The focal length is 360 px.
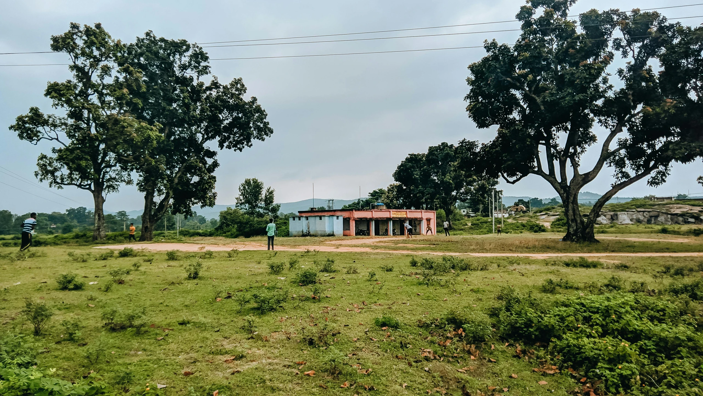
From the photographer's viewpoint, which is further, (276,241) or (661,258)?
(276,241)

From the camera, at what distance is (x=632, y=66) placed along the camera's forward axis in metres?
24.9

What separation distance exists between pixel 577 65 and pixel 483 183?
3579 cm

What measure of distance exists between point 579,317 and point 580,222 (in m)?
23.7

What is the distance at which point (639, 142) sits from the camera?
24781mm

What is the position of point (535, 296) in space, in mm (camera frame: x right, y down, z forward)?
(4273, 2269, 8227)

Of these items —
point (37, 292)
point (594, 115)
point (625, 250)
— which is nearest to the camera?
point (37, 292)

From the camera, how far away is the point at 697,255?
706 inches

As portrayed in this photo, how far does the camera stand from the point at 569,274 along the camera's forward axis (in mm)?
12016

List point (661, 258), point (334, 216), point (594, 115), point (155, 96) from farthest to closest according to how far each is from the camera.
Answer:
point (334, 216) → point (155, 96) → point (594, 115) → point (661, 258)

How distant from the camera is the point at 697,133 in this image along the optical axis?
21.7 metres

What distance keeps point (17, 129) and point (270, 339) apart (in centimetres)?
2937

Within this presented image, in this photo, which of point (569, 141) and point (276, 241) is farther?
point (276, 241)

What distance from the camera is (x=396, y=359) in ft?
17.6

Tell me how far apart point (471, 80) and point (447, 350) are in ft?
90.4

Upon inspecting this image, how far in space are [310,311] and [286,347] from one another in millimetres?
1767

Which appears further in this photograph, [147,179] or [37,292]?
[147,179]

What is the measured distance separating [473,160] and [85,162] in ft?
97.2

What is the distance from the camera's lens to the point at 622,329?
5809mm

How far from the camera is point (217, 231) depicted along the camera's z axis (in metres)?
52.2

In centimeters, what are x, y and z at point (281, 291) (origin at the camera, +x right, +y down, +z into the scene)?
(-168, 224, 846)

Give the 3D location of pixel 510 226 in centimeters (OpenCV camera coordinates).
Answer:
(2370, 420, 5297)

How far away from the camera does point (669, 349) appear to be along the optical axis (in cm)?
520
